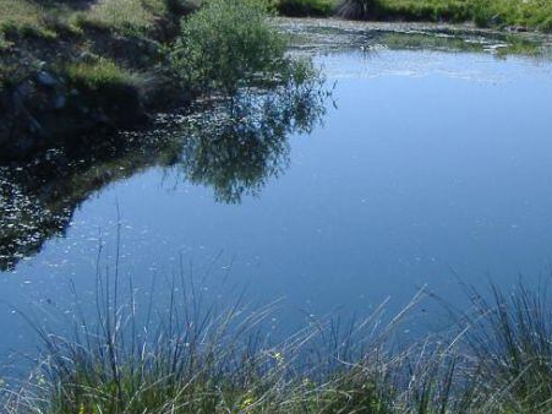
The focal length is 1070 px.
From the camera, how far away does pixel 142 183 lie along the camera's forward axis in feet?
48.1

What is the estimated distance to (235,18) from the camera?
19.9 metres

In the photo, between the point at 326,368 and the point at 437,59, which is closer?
the point at 326,368

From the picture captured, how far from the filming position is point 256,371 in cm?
570

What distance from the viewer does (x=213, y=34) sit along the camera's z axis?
1981 cm

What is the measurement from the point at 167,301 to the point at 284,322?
0.99 metres

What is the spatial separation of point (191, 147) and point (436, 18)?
20.6 metres

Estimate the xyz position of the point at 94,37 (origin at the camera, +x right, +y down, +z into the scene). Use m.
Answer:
(-3.22, -3.07, 19.82)

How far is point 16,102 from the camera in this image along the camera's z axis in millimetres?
15904

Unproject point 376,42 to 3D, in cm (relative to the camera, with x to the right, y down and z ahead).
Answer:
(281, -462, 2981)

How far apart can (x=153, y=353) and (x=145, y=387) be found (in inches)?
24.0

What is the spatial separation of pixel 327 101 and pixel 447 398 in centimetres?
1556

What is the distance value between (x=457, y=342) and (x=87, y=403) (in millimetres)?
2840

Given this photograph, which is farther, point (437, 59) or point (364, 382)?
point (437, 59)

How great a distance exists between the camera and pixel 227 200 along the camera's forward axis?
13733 millimetres

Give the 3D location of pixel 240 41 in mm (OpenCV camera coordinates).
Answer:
(-634, -3047, 19813)

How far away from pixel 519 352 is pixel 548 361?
422 millimetres

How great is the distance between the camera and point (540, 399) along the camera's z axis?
6.14 metres

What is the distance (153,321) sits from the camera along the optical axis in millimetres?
8450

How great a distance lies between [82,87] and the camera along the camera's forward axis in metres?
17.7

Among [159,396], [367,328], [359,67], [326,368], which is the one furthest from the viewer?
[359,67]

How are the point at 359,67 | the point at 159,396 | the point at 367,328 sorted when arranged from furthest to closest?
the point at 359,67
the point at 367,328
the point at 159,396
